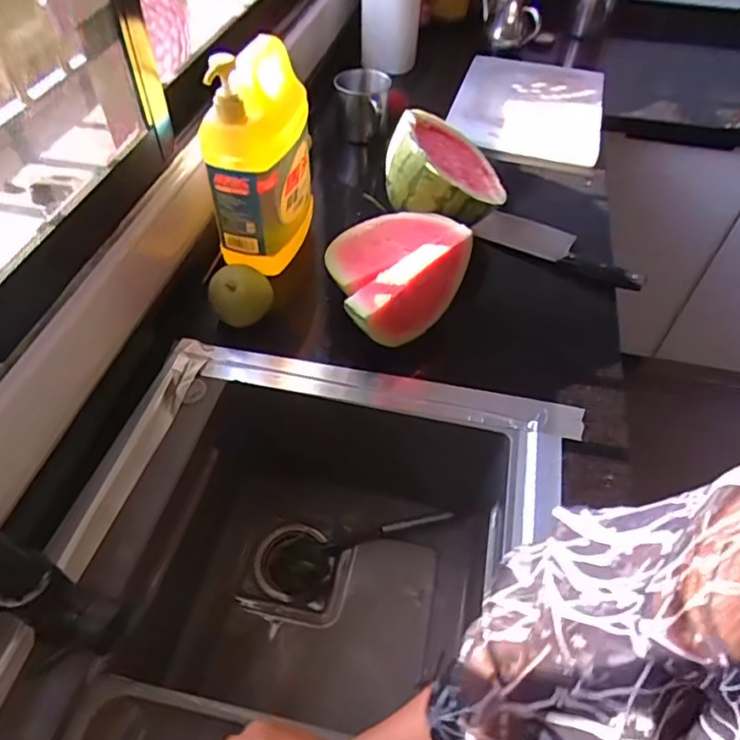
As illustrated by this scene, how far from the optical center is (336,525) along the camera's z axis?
2.770 feet

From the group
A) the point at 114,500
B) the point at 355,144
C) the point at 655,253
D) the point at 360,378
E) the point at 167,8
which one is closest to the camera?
the point at 114,500

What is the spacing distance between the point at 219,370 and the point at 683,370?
1.569 m

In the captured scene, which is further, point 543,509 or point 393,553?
point 393,553

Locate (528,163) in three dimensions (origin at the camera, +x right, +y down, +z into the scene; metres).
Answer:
(0.289, -0.377, 1.045)

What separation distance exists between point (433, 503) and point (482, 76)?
942mm

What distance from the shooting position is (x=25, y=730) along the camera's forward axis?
0.458 meters

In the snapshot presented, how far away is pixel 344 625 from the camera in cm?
73.5

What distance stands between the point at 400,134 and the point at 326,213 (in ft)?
1.471

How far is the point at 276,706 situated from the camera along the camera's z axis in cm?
67.5

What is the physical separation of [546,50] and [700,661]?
1339 mm

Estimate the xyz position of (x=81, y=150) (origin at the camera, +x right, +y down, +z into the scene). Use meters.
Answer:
(-0.388, -0.294, 0.770)

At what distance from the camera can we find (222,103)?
0.640 meters

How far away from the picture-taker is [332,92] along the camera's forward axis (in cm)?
102.4

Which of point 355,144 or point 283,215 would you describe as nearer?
point 283,215

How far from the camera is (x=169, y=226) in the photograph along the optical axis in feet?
2.458

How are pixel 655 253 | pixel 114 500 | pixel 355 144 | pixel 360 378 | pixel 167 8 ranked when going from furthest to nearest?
1. pixel 655 253
2. pixel 355 144
3. pixel 167 8
4. pixel 360 378
5. pixel 114 500

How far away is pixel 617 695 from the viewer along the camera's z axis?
0.275 metres

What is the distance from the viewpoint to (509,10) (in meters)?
1.219

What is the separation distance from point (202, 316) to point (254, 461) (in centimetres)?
22.0

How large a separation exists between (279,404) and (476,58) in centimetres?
98.4

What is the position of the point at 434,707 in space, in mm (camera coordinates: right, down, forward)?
(38, 202, 343)
